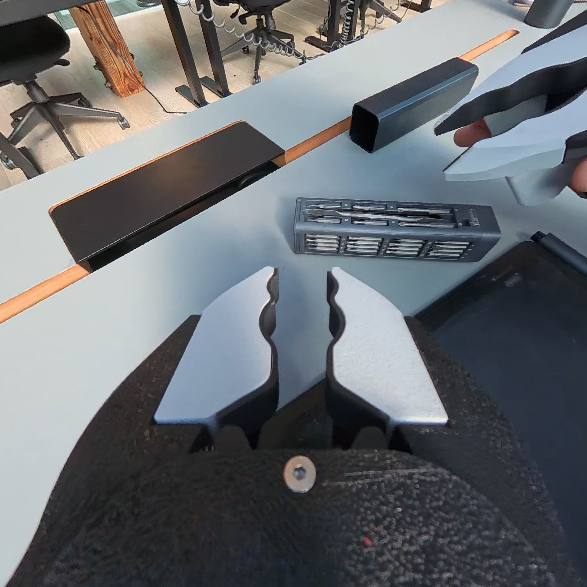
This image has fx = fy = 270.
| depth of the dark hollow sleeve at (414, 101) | 30 centimeters. |
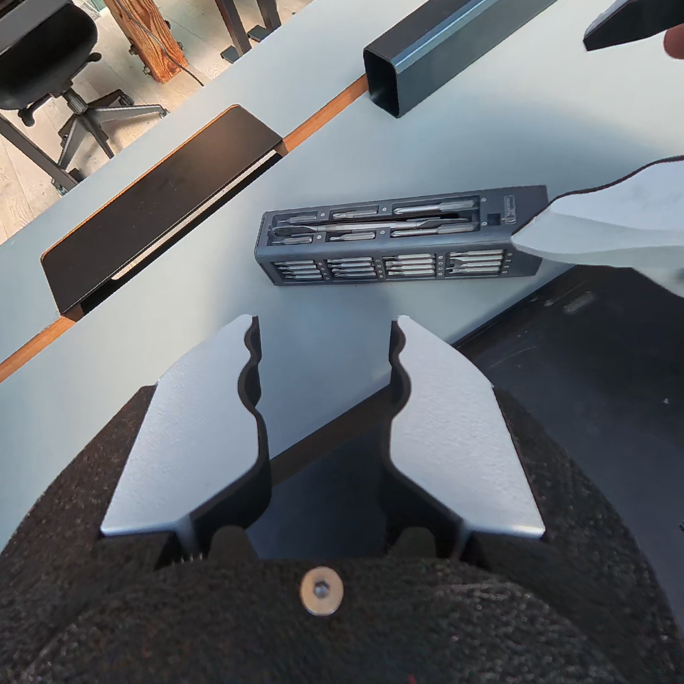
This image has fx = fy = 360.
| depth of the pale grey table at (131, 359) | 27 centimeters. |
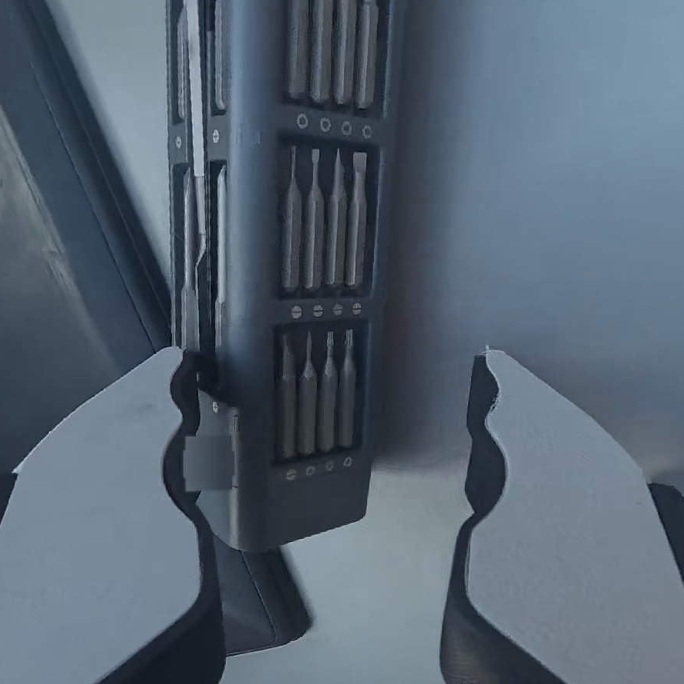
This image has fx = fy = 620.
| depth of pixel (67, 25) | 19 centimeters. |
